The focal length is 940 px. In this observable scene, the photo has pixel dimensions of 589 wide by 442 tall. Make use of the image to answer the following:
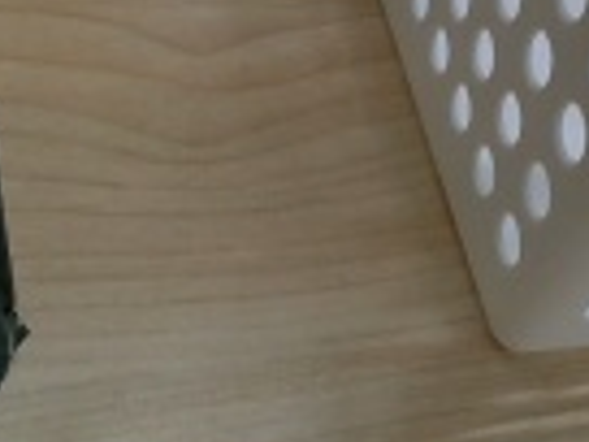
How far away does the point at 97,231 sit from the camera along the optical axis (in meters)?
0.179

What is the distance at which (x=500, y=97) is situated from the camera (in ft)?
0.531

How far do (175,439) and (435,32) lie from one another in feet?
0.306

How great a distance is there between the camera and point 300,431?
165 mm

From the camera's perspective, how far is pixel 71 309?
0.170 m

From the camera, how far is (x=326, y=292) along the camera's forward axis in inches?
7.10

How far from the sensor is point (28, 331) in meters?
0.166

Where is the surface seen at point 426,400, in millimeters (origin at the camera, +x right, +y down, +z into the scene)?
(24, 32, 172)

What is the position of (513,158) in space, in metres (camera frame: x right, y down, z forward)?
(0.038, -0.011, 0.160)

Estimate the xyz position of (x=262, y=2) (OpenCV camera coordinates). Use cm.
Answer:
(-0.7, -5.2, 21.9)

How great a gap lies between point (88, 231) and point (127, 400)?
3.4 cm

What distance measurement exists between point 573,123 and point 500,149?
0.027 m

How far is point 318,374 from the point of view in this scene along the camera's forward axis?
17.1 centimetres

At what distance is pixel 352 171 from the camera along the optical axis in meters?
0.196

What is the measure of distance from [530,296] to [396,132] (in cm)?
5.7

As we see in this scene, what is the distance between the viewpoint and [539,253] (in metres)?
0.154

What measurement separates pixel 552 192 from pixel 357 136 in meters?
0.063
